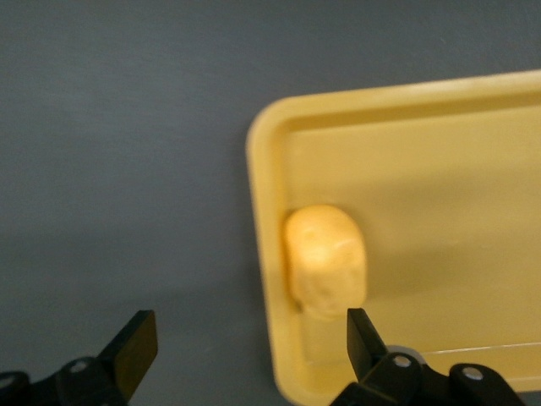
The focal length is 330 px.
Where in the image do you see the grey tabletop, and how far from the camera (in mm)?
[128, 128], 265 mm

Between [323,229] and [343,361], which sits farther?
[343,361]

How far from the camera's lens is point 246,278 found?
11.27 inches

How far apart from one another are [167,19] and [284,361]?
0.950 feet

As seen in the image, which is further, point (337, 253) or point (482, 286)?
point (482, 286)

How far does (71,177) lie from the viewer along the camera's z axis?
273 millimetres

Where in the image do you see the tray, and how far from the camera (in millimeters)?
(439, 151), 262 millimeters

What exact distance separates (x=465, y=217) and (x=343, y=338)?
0.480 feet

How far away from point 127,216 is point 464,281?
0.294m

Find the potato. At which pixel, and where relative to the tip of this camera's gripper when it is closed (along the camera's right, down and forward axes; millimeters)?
(325, 261), offset (48, -23, 69)

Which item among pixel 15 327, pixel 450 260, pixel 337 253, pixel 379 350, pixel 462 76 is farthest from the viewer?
pixel 15 327

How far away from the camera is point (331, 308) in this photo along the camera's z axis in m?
0.244

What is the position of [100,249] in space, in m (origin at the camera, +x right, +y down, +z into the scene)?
(-0.150, 0.037, 0.283)

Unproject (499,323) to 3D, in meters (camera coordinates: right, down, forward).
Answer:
(0.199, 0.103, 0.285)

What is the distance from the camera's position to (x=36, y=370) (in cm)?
30.4

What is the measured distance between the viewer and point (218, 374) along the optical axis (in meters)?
0.302

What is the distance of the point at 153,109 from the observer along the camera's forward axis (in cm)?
26.3

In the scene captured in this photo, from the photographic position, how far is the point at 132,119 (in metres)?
0.264

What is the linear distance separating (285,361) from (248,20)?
0.902ft

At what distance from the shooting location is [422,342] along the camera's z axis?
28.8 cm
